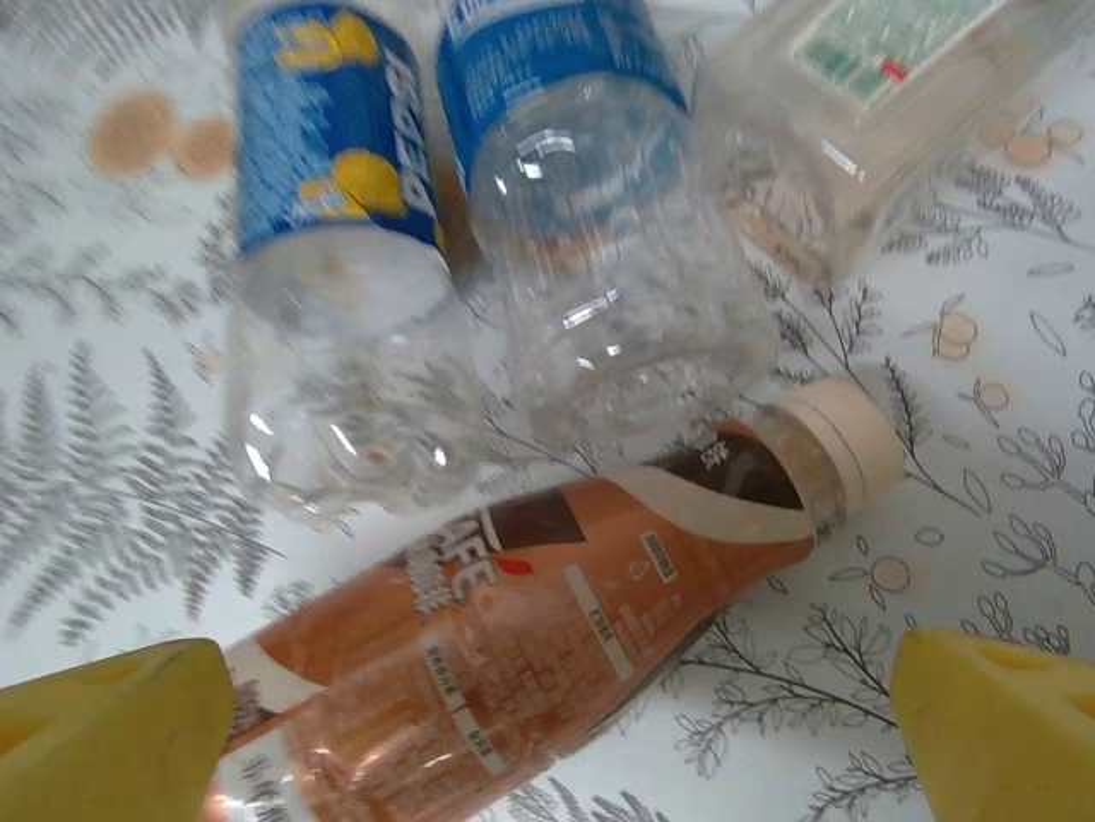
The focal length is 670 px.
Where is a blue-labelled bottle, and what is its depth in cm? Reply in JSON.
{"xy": [640, 324], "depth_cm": 14.2}
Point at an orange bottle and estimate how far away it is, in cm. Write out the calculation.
Location: (432, 684)
Opposite edges: (482, 511), (604, 723)
Apparent span = sqrt((604 - 482)**2 + (723 - 511)**2) = 245 px
Real span ~ 4.9 cm
Depth = focal length * real span / apparent span = 670 * 4.9 / 245 = 13.4 cm
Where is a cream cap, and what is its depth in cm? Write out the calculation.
Location: (852, 428)
Opposite edges: (812, 383), (887, 494)
Apparent span = sqrt((887 - 812)**2 + (494 - 383)**2) = 134 px
Real span ~ 3.0 cm
Depth = focal length * real span / apparent span = 670 * 3.0 / 134 = 15.0 cm
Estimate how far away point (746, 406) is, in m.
0.187
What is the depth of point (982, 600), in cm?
16.2
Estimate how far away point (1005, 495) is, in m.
0.167
